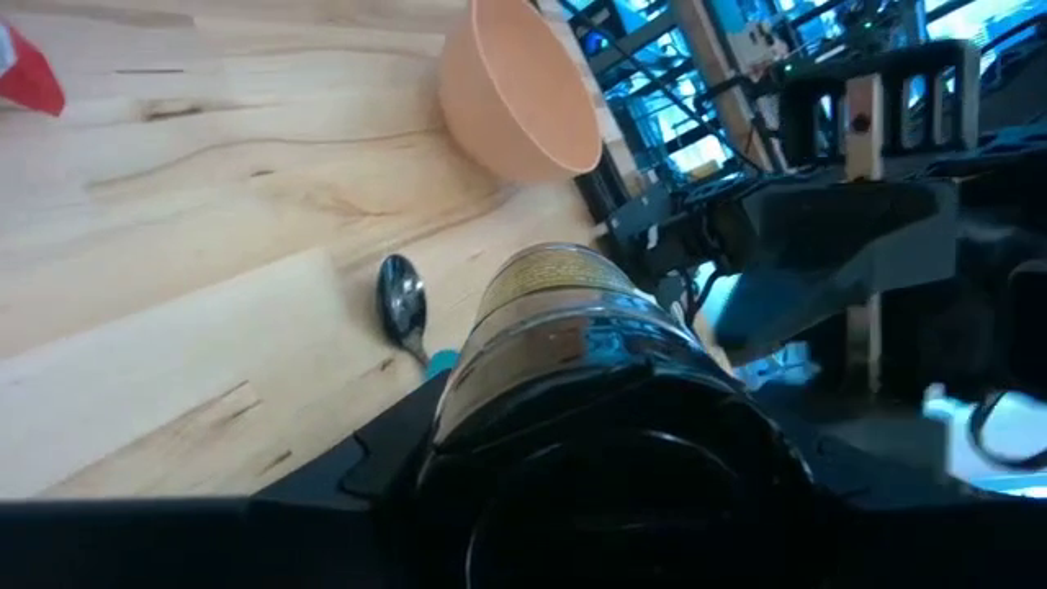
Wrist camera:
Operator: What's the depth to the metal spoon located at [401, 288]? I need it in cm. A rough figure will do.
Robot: about 29 cm
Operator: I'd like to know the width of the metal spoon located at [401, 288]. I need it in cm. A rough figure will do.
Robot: about 3 cm
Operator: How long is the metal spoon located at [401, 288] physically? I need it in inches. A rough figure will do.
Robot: about 2 in
